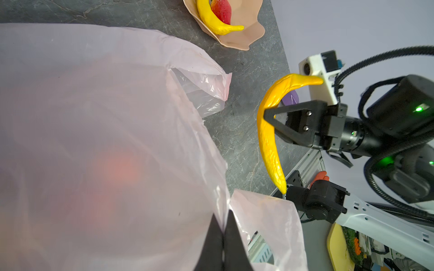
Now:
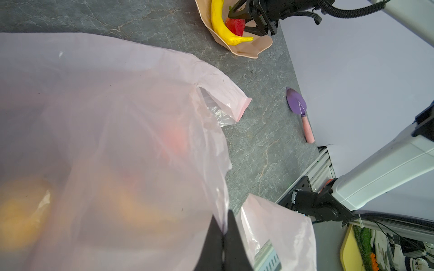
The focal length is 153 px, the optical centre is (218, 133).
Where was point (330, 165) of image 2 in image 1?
[320, 157]
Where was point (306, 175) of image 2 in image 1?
[296, 170]
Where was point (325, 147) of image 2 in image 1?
hidden
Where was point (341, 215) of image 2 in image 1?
[331, 213]
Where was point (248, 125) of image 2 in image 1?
[239, 122]
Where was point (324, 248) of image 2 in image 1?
[312, 238]
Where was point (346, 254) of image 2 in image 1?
[332, 241]
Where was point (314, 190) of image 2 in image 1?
[304, 184]
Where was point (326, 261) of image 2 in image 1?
[314, 250]
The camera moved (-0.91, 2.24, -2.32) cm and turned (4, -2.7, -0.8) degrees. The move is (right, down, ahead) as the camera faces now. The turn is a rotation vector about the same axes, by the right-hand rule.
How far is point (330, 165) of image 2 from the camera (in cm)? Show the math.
Match in image 1: (320, 157)
Lens distortion: small
With the camera's turn undone = (320, 157) rotated by (-4, 2.7, 0.8) degrees = (332, 171)
Disparity in y = 171 − 165 = 6 px, too small to triangulate
Depth ≈ 65.6 cm
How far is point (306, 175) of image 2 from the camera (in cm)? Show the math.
Match in image 1: (296, 170)
Lens distortion: small
With the camera's turn undone = (296, 170) rotated by (-4, 2.7, 0.8) degrees = (306, 184)
Disparity in y = 184 − 175 = 9 px, too small to triangulate
Depth ≈ 53.0 cm
